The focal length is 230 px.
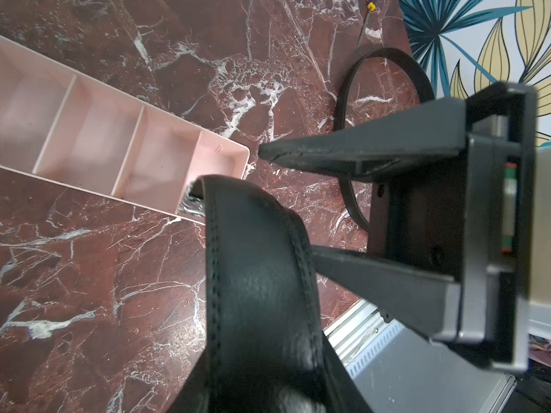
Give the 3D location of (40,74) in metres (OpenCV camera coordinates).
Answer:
(-0.290, -0.152, 0.274)

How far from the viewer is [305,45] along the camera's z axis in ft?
1.55

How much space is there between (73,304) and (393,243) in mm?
381

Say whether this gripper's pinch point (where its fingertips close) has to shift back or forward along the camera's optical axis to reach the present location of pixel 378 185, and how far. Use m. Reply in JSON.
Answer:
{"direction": "forward", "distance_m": 0.050}

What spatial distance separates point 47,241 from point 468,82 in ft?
2.92

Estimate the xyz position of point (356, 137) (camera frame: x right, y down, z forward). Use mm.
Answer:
(33, -26, 96)

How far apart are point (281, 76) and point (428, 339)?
45.4cm

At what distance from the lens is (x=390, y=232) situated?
0.432 ft

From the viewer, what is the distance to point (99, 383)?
30.4 cm

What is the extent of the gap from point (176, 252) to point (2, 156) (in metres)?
0.23

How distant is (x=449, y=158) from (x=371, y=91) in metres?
0.54

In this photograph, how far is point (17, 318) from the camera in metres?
0.27

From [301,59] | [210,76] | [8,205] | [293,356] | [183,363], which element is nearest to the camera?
[293,356]

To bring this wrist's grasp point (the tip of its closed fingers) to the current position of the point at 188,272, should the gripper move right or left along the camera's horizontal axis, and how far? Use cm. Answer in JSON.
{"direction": "left", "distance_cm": 13.3}

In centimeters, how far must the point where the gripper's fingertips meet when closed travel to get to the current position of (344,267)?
4.1

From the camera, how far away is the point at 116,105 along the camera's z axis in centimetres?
30.5

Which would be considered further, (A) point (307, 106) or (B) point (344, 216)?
(B) point (344, 216)

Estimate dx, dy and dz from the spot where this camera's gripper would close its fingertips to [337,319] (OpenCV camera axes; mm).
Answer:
(131, 169, 391)

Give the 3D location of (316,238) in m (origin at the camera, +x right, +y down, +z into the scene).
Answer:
(0.082, 0.060, 0.470)

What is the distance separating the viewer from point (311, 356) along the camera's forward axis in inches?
2.63

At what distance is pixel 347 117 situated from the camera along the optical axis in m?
0.52

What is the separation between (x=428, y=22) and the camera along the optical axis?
610mm

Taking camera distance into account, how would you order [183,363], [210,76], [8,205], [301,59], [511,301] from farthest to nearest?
[301,59] → [210,76] → [183,363] → [8,205] → [511,301]

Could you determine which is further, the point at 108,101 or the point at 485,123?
the point at 108,101

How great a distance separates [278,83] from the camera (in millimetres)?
442

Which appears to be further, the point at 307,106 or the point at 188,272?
the point at 307,106

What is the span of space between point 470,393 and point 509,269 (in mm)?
879
